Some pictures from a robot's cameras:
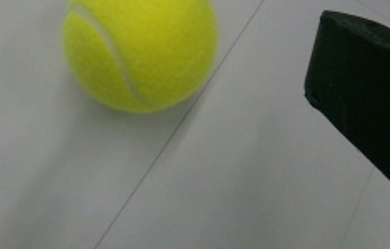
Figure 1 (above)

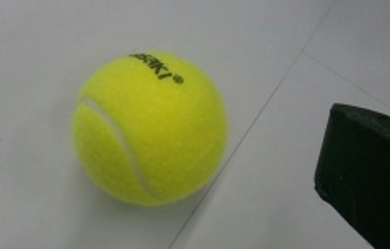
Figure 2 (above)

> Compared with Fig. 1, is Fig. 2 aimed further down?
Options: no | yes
no
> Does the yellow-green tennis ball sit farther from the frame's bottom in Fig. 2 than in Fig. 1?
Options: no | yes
no
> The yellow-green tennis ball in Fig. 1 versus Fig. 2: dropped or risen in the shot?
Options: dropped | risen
risen
